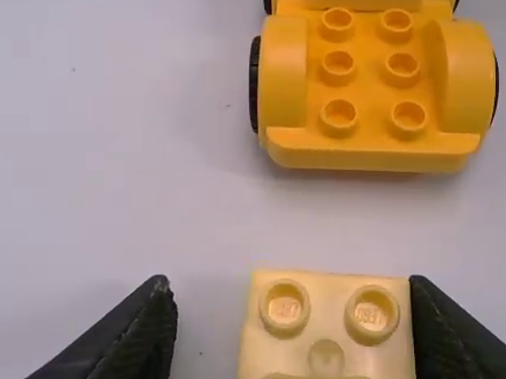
### How much lateral travel brings the tool tip in line with the pale yellow studded block @ [327, 347]?
Right: 8 mm.

